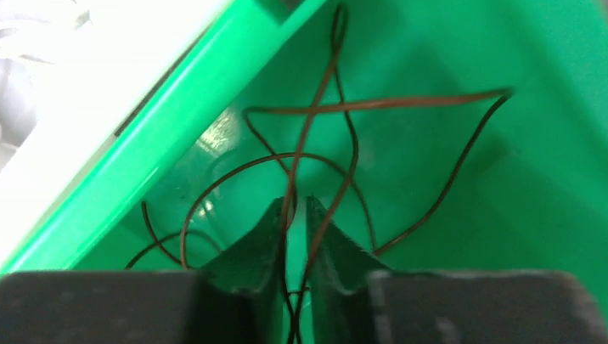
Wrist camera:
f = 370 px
estimated depth of the green bin at column 536, row 170:
4.9 inches
distance from camera to the spot at column 586, row 258:
3.9 inches
nearer to lens (the spot at column 228, row 157 / the spot at column 227, row 98):
the spot at column 227, row 98
camera-to-spot at column 354, row 132 distance:
5.7 inches
dist the spot at column 227, row 98 to the green bin at column 536, row 170:
4.4 inches
which nearer the spot at column 346, row 106 or the spot at column 295, row 258:
the spot at column 346, row 106
the spot at column 1, row 91 depth estimate:
5.3 inches
